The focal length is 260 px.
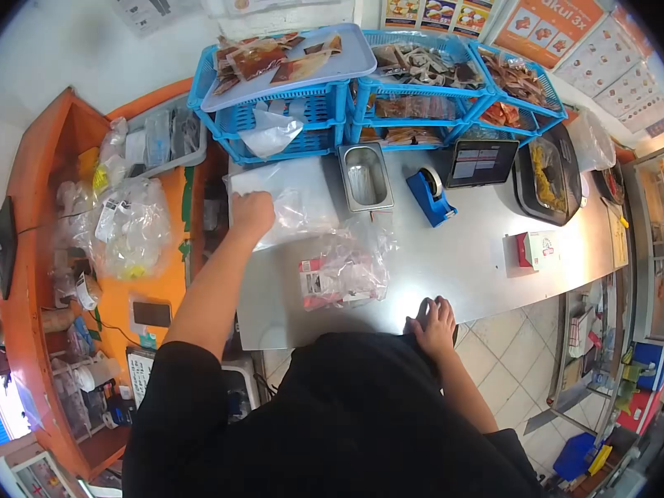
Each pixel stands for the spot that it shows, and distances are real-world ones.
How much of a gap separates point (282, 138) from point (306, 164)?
0.523 feet

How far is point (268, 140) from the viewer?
20.71 inches

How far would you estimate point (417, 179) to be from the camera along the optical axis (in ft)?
2.146

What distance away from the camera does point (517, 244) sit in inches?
27.01

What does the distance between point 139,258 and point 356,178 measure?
656 mm

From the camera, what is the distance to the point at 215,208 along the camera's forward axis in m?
1.284

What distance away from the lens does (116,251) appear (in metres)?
0.512

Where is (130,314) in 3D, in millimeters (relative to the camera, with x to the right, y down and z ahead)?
(-681, 216, 645)

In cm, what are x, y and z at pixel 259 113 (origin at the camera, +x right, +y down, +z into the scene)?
(-16.9, -32.7, 53.1)

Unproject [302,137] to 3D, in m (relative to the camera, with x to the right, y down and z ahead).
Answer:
(-0.085, -0.335, 0.708)

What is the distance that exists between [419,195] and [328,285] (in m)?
0.358

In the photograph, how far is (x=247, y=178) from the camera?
2.183ft

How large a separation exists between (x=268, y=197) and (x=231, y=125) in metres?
0.217

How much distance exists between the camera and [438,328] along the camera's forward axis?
57.6 centimetres

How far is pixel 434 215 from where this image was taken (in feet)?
2.146

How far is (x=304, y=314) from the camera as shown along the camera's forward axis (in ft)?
2.128
